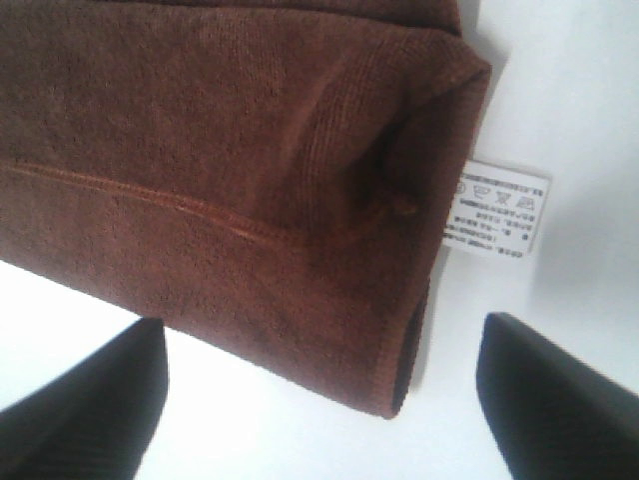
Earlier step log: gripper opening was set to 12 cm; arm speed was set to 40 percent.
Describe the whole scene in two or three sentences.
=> A folded reddish-brown piece of fabric, possibly a towel or garment, lies on a plain white surface. A white label with dark printed symbols and text sticks out from its right side. Two dark, blurry gripper fingers show at the lower left and lower right corners.
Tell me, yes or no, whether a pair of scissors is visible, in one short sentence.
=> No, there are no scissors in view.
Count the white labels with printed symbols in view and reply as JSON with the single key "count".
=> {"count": 1}
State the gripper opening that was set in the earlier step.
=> 12 cm
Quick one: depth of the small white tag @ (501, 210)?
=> ~14.2 centimeters
